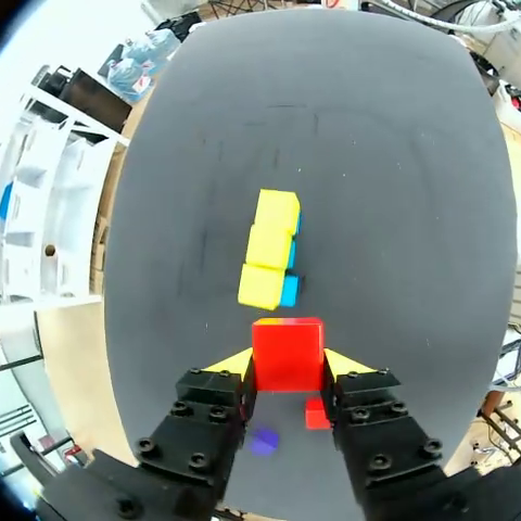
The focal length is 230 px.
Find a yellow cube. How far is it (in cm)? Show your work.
Pixel: (259, 282)
Edge pixels: (257, 306), (264, 267)
Span in pixels = √((264 - 257)² + (306 - 267)²) = 40 px
Physical span ≈ 3.2 cm
Distance = focal length × physical span / span in pixels = 230 × 3.2 / 40 = 18.4 cm
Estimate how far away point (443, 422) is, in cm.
23.1
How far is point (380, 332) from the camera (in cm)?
25.1
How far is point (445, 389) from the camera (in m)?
0.234
